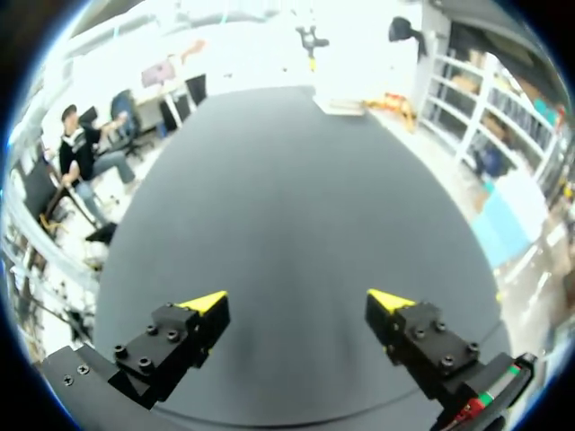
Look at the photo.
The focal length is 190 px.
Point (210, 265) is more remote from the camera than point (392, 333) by 14.6 centimeters.
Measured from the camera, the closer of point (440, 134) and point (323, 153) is point (323, 153).
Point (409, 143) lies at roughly 212.3 centimeters from the camera.
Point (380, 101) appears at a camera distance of 254.5 centimeters.
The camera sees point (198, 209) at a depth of 27.8 centimeters.
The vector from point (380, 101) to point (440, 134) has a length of 118.2 centimeters.
